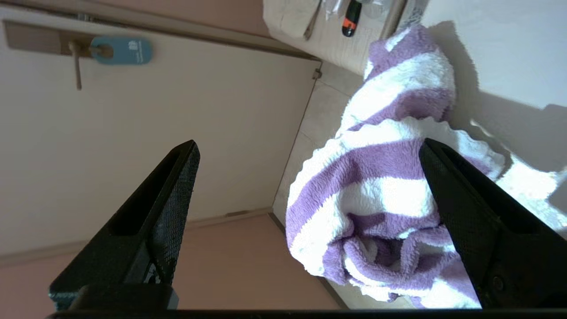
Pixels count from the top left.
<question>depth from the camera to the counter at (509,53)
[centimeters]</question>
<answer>About 18.0 cm from the camera.</answer>
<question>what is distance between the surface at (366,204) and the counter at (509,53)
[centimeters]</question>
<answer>My estimate is 13.2 cm.</answer>
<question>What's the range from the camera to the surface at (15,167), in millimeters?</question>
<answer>I'd estimate 1034 mm.</answer>
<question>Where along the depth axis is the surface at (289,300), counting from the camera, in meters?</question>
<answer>The surface at (289,300) sits about 1.380 m away.</answer>
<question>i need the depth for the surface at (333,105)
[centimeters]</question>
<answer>137.6 cm.</answer>
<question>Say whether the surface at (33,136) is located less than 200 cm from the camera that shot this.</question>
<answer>yes</answer>
